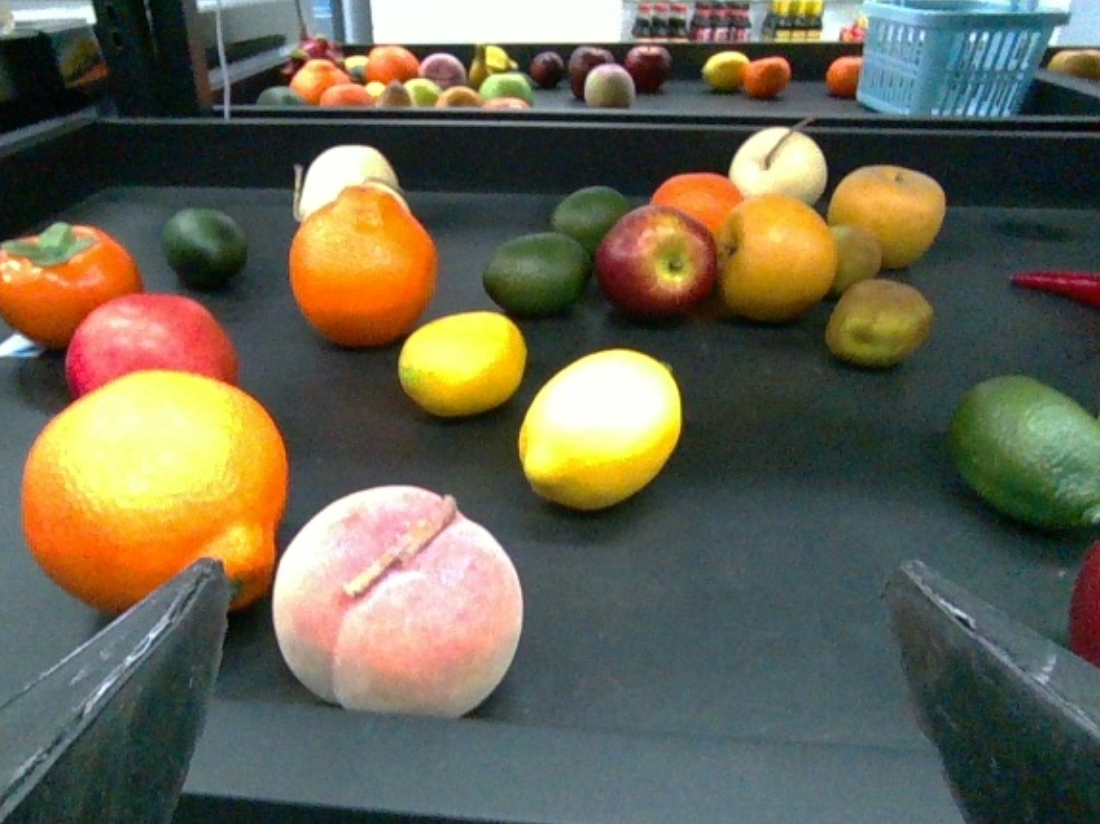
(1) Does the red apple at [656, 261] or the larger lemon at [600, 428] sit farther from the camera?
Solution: The red apple.
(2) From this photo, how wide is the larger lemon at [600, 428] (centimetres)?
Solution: About 9.3 cm.
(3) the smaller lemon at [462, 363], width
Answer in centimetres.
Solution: About 7.7 cm.
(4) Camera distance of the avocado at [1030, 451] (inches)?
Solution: About 13.7 in.
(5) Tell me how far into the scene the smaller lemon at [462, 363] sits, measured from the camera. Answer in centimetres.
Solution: About 42.6 cm.
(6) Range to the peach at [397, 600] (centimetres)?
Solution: About 23.3 cm.
